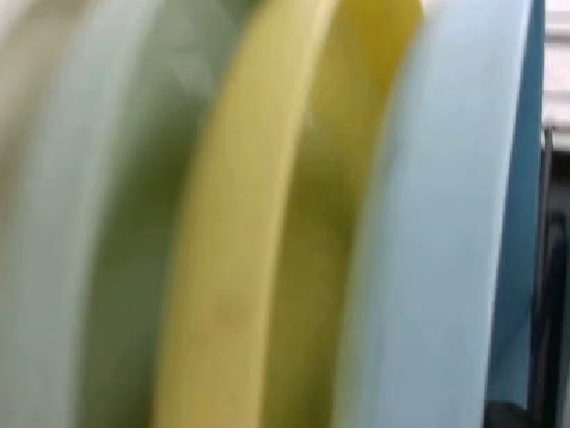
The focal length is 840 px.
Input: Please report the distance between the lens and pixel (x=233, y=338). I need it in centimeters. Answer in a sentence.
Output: Pixel (x=233, y=338) sits 10.1 cm from the camera.
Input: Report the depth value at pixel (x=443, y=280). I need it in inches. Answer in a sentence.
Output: Looking through the camera, pixel (x=443, y=280) is about 4.2 in away.
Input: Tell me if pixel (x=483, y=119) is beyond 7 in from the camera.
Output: No.
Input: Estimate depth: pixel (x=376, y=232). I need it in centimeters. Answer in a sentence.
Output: Looking through the camera, pixel (x=376, y=232) is about 11.6 cm away.
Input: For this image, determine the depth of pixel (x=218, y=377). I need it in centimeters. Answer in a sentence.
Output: From where the picture was taken, pixel (x=218, y=377) is about 10.0 cm away.
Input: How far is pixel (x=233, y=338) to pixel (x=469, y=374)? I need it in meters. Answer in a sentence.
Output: Going straight from pixel (x=233, y=338) to pixel (x=469, y=374) covers 0.028 m.
